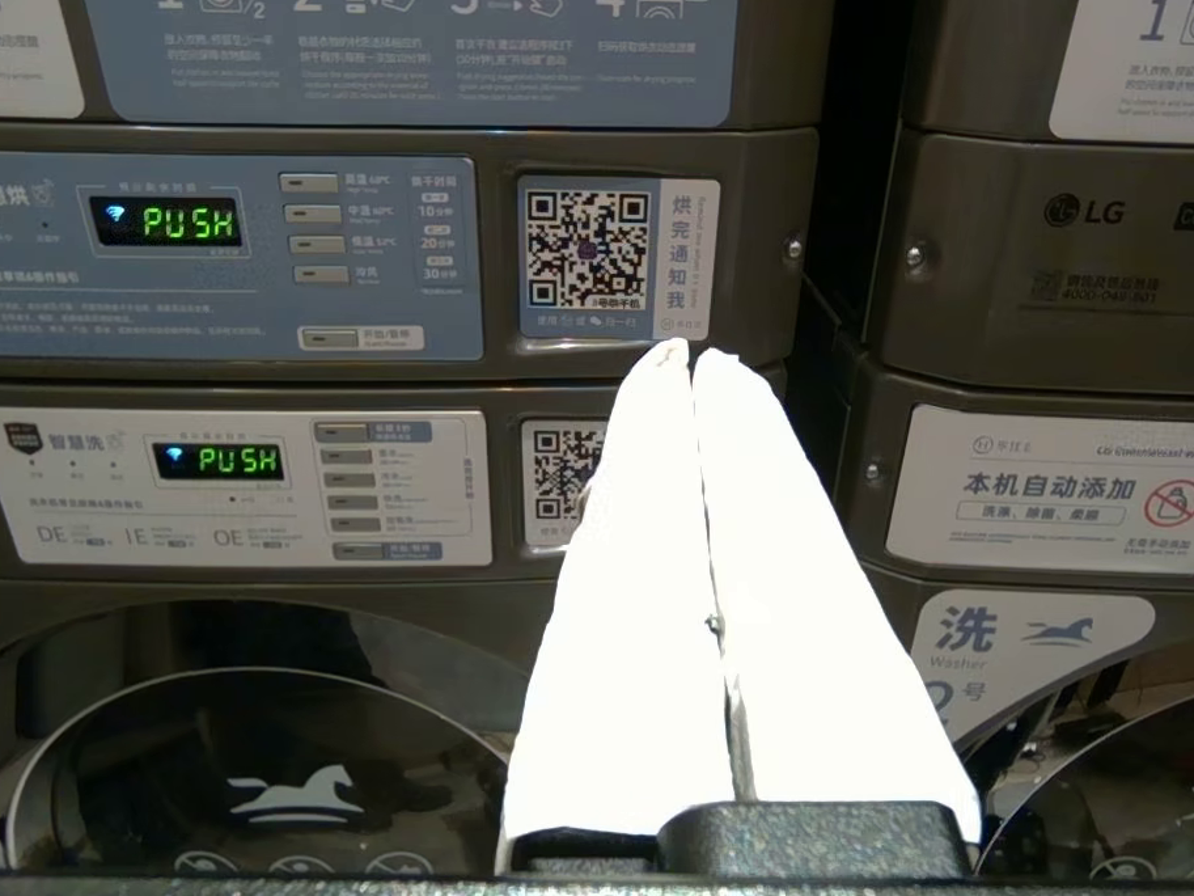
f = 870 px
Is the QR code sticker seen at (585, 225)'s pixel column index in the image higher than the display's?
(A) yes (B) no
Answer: (A)
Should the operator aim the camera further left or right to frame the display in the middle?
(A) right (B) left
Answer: (B)
